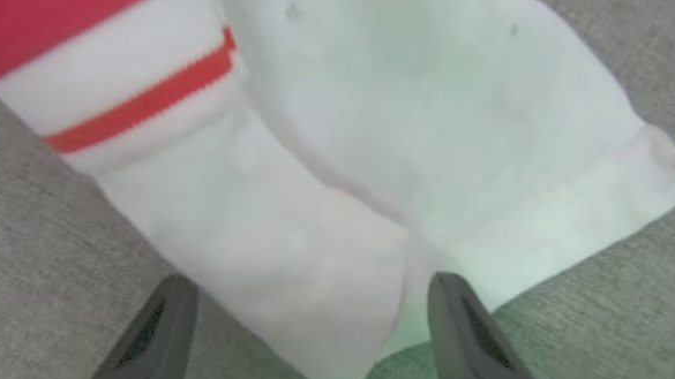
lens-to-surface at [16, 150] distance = 12.3 cm
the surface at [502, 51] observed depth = 11.2 cm
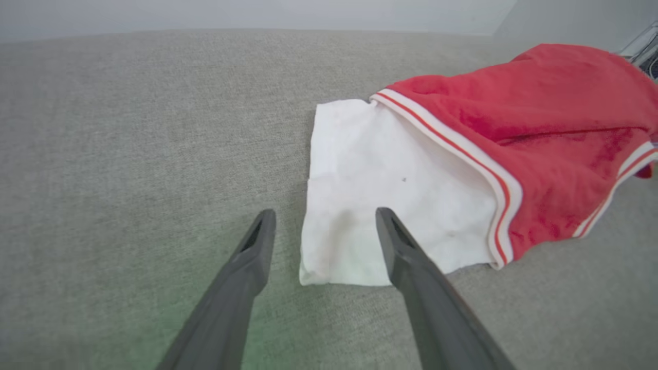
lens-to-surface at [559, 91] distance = 21.1 cm
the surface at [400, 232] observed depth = 8.8 cm
